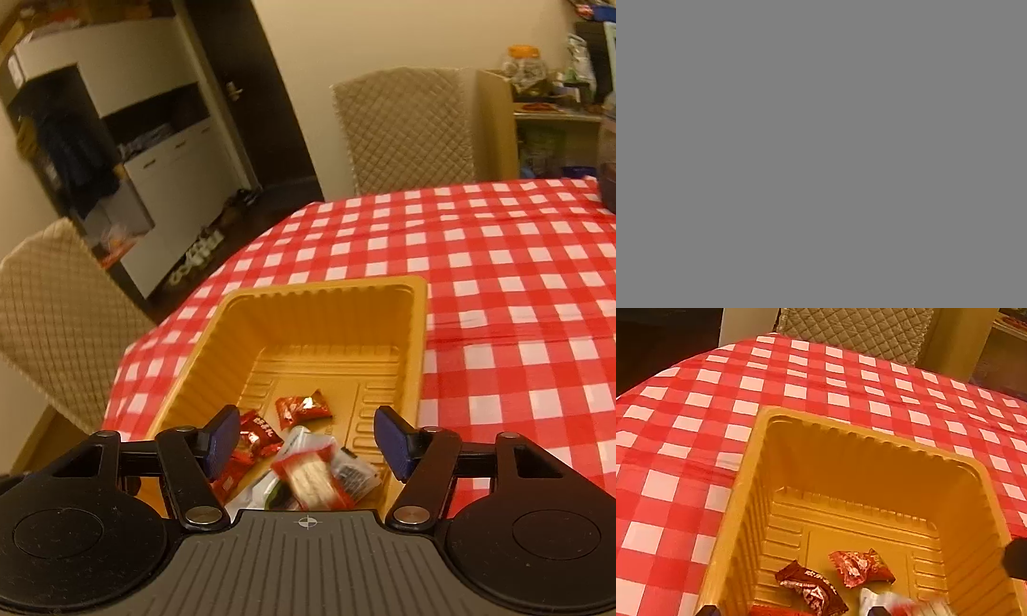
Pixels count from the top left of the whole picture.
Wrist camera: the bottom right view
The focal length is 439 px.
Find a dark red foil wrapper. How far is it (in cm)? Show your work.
Pixel: (811, 592)
Endpoints: (786, 566), (838, 615)
Size in the image = √((838 - 786)² + (615 - 566)²) = 71 px
True size ≈ 5.3 cm
Distance from the camera = focal length × true size / size in the image = 439 × 5.3 / 71 = 32.8 cm
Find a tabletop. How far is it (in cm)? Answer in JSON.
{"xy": [620, 490], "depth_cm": 35.2}
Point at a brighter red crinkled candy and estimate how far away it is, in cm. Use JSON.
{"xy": [858, 566], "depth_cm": 32.7}
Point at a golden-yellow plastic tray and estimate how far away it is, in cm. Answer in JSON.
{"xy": [870, 443], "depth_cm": 37.9}
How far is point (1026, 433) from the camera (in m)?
0.616
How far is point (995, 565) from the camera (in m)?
0.309
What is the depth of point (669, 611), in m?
0.287
